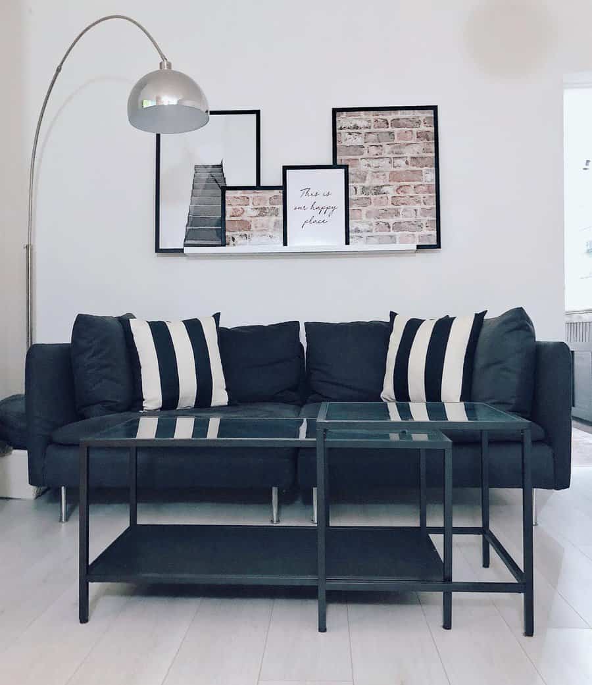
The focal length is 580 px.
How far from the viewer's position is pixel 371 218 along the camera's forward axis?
9.77 ft

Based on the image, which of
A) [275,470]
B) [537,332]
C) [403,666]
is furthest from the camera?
[537,332]

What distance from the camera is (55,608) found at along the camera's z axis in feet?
4.91

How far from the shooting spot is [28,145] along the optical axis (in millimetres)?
3084

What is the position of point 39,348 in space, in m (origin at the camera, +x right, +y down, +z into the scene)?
(-1.03, 0.02, 2.31)

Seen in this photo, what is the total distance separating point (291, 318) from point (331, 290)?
0.83 ft

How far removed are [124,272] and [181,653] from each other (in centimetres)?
217

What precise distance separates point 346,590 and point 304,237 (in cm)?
191

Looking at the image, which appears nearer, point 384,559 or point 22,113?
point 384,559

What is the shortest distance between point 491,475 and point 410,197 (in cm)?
151

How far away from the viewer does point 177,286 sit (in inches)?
120

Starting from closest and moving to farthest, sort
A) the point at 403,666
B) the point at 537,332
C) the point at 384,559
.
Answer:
the point at 403,666, the point at 384,559, the point at 537,332

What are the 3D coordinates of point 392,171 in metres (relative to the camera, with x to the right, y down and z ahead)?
(0.50, -0.88, 2.97)

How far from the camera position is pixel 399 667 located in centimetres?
121

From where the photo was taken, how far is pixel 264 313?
9.93 ft

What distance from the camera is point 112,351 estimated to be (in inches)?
95.5

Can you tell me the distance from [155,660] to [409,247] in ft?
7.30

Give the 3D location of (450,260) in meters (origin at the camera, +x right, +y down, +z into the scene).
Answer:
(0.80, -0.42, 2.97)

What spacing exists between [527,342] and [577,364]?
3.15 meters

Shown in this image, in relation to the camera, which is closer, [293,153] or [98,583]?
[98,583]

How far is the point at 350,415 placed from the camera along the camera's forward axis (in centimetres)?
144

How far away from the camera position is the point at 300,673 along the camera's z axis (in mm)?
1196

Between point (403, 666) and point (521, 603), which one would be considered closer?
point (403, 666)
